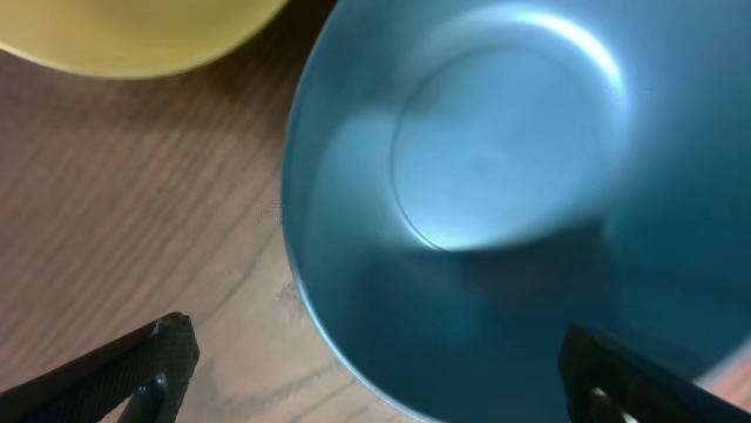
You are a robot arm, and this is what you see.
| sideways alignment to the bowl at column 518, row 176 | 6cm to the right. |
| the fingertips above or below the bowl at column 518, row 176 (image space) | Below. |
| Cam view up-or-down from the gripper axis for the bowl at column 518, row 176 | Up. |
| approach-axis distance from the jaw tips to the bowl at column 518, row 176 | 9cm. |
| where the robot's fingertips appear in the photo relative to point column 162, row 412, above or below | Above. |
